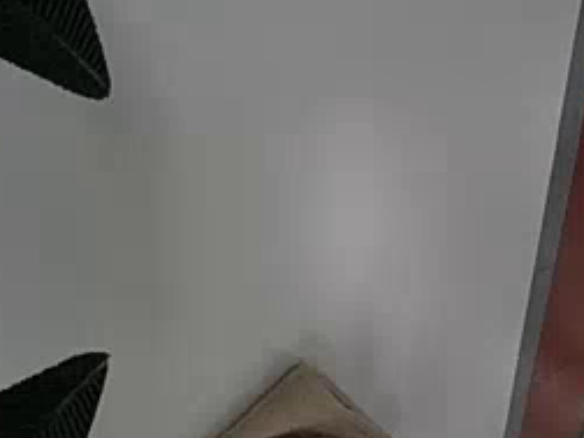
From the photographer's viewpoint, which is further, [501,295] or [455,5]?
[501,295]

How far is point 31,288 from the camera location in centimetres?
26.6

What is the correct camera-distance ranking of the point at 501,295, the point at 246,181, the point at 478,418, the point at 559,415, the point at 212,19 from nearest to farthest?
the point at 212,19 < the point at 246,181 < the point at 501,295 < the point at 478,418 < the point at 559,415

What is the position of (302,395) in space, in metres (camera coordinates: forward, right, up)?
(0.379, 0.008, -0.134)

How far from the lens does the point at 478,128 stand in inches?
16.23

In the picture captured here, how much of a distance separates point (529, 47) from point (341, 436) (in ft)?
1.173

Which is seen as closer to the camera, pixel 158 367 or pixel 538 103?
pixel 158 367

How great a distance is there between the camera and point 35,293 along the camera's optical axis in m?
0.267

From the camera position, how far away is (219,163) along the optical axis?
0.298 metres

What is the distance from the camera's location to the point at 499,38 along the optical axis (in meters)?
0.387

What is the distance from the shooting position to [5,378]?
276 millimetres

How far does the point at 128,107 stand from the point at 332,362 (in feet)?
0.867

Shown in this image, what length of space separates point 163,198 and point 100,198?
0.034 meters

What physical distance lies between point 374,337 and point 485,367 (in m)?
0.211

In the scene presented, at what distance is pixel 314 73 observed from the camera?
310mm

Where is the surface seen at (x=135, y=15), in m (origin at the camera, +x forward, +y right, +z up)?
(0.246, -0.076, 0.099)

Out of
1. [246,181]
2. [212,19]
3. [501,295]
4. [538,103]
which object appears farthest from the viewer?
[501,295]

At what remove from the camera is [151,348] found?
318 mm

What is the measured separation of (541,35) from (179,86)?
0.316 metres

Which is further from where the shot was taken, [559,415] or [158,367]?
[559,415]

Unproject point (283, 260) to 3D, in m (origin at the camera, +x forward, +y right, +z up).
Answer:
(0.351, -0.005, -0.029)

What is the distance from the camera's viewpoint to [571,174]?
2081 millimetres

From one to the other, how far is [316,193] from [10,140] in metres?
0.184
